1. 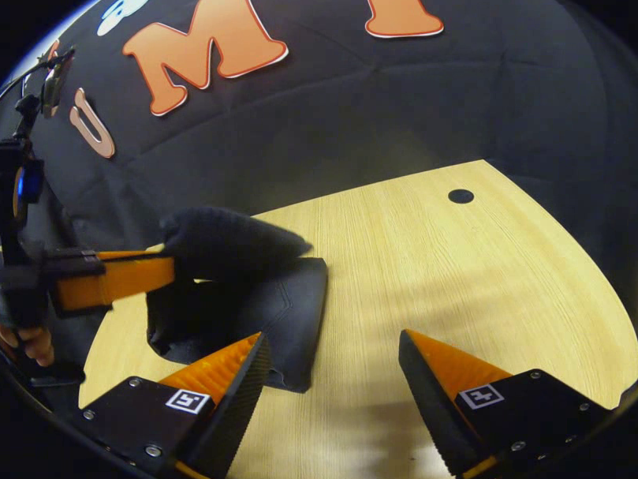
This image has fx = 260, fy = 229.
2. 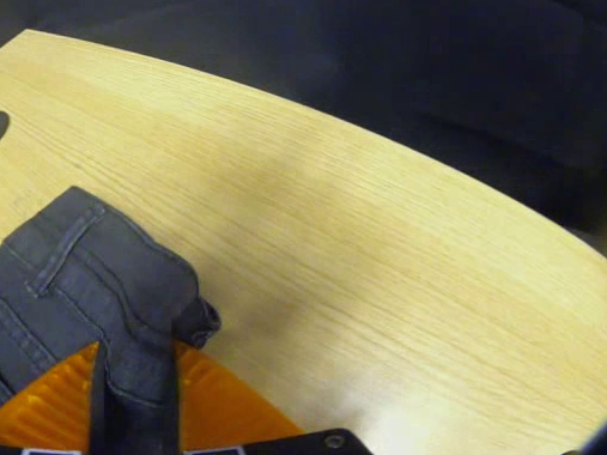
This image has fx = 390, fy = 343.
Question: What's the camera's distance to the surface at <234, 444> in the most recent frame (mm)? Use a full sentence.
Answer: The scene depth at the surface at <234, 444> in the most recent frame is 84 mm.

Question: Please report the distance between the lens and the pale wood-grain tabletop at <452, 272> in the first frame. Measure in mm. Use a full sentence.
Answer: The pale wood-grain tabletop at <452, 272> in the first frame sits 344 mm from the camera.

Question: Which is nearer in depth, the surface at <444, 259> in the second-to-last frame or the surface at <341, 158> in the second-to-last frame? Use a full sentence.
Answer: Of the two, the surface at <444, 259> in the second-to-last frame and the surface at <341, 158> in the second-to-last frame, the one nearest the camera is the surface at <444, 259> in the second-to-last frame.

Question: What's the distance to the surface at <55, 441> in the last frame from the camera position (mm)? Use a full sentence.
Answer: The surface at <55, 441> in the last frame has a depth from the camera of 67 mm.

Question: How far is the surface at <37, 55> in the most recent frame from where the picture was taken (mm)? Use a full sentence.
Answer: The picture puts the surface at <37, 55> in the most recent frame at a depth of 279 mm.

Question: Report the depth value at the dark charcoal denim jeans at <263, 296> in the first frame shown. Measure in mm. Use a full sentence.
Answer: Seen from the camera, the dark charcoal denim jeans at <263, 296> in the first frame shown lies at a depth of 371 mm.

